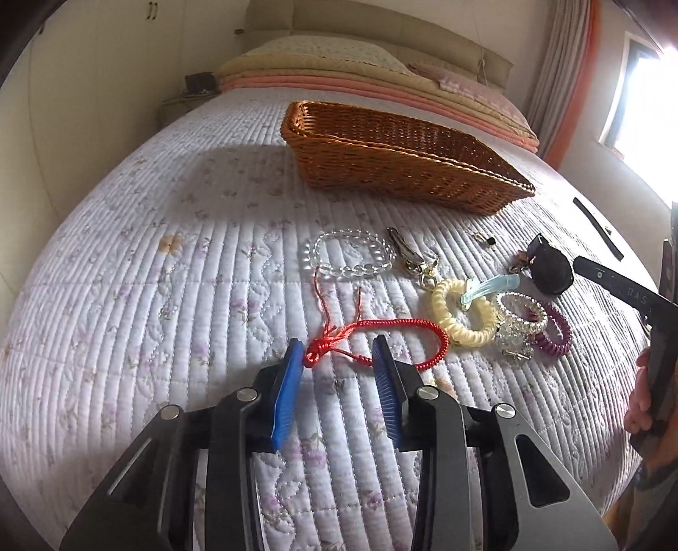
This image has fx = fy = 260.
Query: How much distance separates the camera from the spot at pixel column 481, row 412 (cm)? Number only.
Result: 7.2
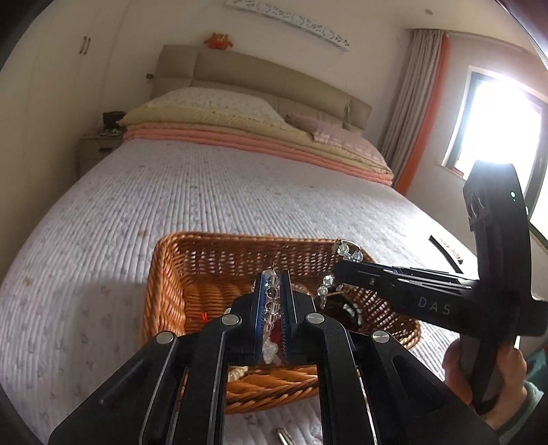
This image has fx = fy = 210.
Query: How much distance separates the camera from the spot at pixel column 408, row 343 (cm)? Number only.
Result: 16.7
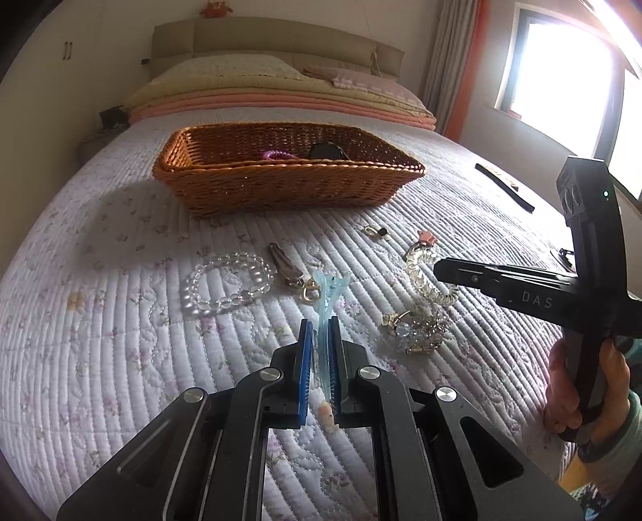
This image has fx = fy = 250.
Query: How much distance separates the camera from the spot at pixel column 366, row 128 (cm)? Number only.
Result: 78.4
